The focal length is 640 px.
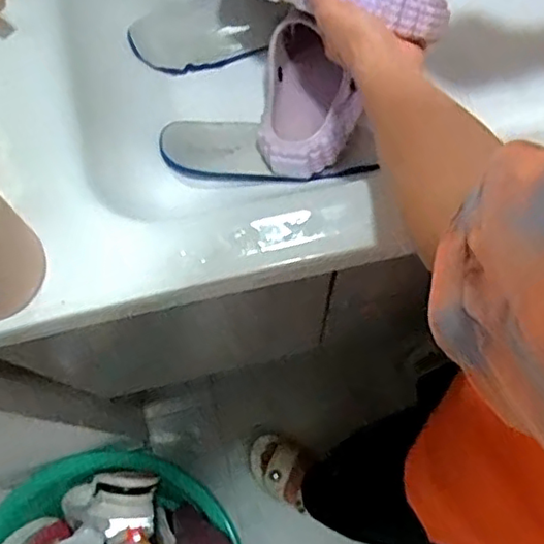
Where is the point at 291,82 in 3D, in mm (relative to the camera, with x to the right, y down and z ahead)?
(19, -185, 616)

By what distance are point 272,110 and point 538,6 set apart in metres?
0.378

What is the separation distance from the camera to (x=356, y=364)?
40.69 inches

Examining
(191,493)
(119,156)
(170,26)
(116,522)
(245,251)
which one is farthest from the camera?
(191,493)

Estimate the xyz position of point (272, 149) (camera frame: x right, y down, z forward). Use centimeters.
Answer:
(0.0, -11.5, 59.3)

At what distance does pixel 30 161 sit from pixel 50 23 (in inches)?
5.64

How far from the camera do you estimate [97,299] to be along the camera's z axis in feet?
1.520

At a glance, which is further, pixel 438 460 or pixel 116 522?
pixel 116 522

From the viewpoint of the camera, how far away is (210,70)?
2.160ft

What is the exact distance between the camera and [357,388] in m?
1.049

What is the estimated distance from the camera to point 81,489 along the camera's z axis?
43.23 inches

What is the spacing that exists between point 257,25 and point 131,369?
51.7 centimetres

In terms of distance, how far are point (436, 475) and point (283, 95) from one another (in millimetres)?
425

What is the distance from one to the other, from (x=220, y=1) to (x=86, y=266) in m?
0.340

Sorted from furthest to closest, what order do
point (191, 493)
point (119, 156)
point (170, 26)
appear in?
point (191, 493), point (170, 26), point (119, 156)

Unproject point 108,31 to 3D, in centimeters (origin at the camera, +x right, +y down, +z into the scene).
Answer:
(-15.6, -23.1, 61.1)

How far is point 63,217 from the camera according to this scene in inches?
19.41

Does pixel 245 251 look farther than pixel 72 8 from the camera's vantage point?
No

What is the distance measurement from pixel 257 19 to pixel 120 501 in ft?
2.360

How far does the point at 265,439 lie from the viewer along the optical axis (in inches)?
48.33

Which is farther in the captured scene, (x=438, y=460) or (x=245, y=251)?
(x=438, y=460)

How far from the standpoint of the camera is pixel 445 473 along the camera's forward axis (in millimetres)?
660

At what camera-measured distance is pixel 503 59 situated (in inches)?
25.14
